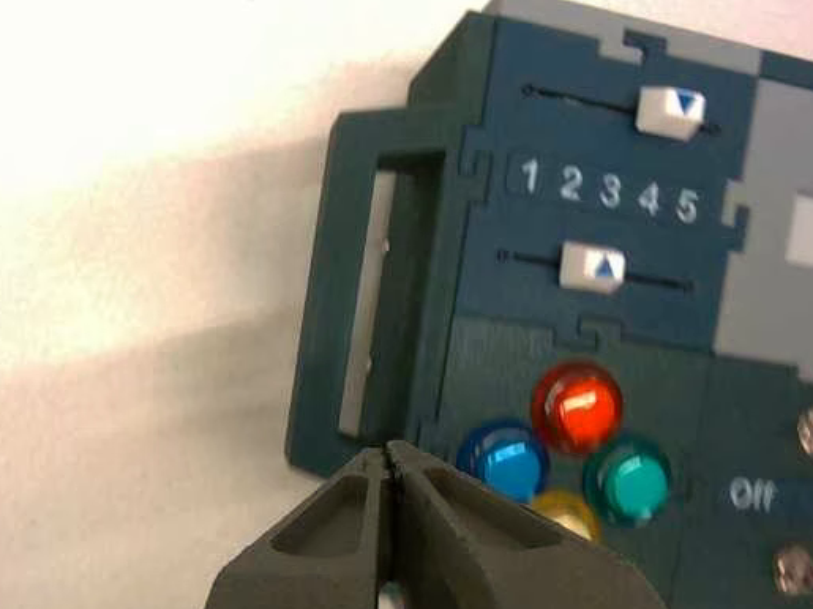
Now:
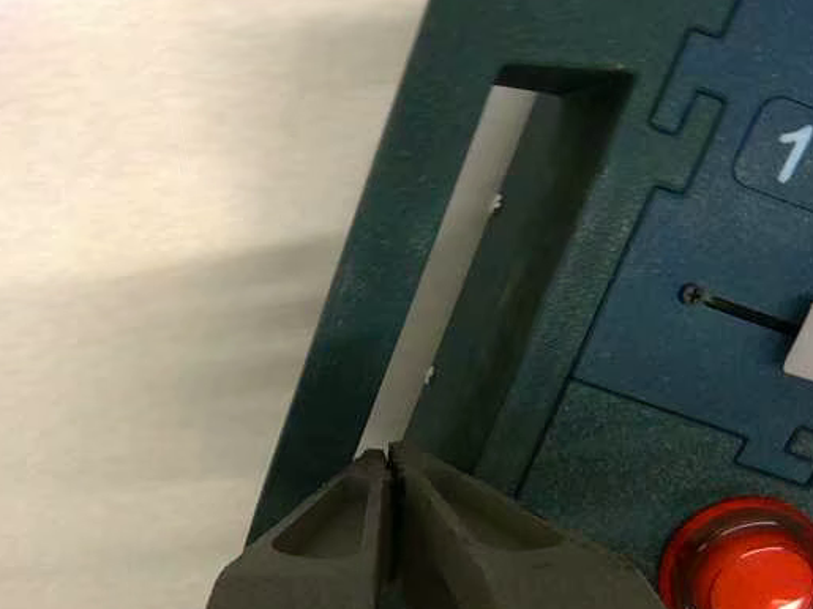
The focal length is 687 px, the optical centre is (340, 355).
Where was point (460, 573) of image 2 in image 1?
on the gripper
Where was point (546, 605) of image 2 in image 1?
on the gripper
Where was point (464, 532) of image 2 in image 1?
on the gripper
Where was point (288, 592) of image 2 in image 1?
on the gripper
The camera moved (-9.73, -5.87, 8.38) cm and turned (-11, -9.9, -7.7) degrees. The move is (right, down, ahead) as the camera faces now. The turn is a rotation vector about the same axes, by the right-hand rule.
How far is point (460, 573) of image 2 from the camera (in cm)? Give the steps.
In image 1: it moves with the camera, so can't triangulate
Depth by eye ≈ 8.8 cm
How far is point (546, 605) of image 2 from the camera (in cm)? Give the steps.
In image 1: it moves with the camera, so can't triangulate
Depth by eye ≈ 7.5 cm
